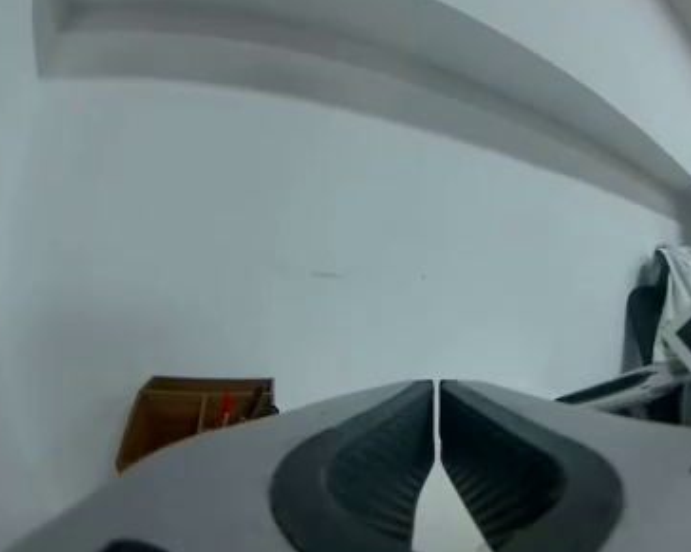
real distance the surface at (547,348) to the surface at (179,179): 0.837 m.
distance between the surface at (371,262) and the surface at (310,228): 0.116 m.
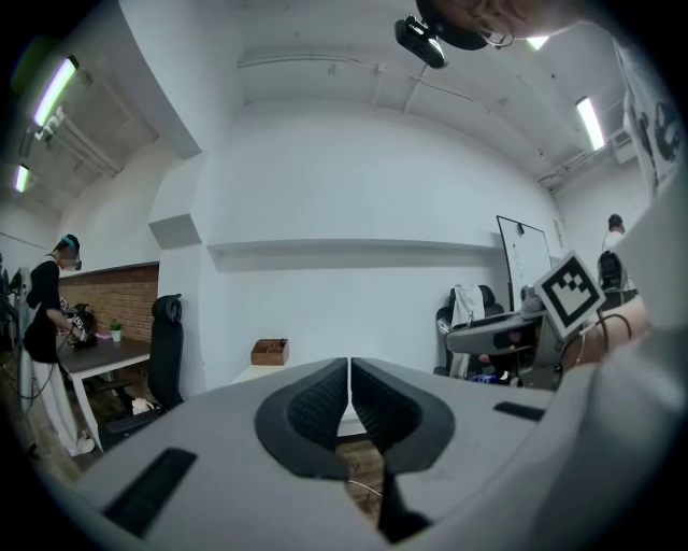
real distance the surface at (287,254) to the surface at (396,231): 0.727 m.
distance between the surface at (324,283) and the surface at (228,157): 1.231 m.
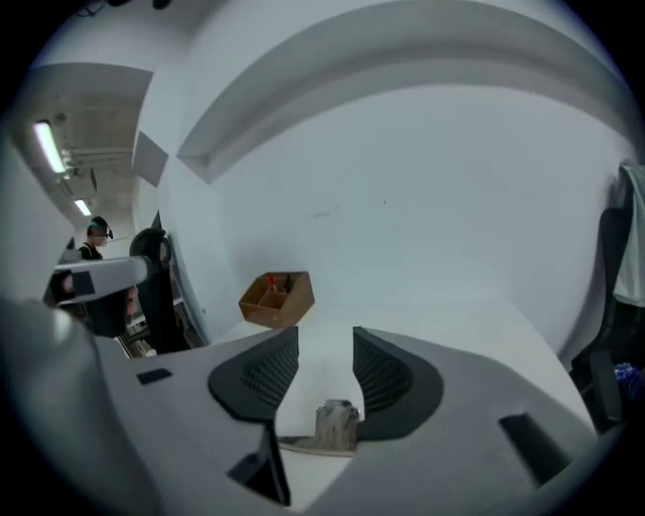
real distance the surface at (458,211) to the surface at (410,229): 0.123 m.
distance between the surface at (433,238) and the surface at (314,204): 0.325 m.
